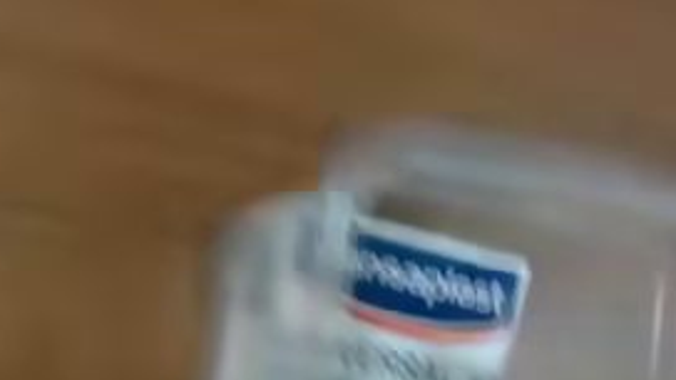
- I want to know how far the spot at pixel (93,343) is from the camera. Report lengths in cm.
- about 24.4 centimetres
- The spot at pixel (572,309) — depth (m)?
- about 0.330 metres
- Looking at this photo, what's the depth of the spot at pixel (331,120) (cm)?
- about 28.7 centimetres
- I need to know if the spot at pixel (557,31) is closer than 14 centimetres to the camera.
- no
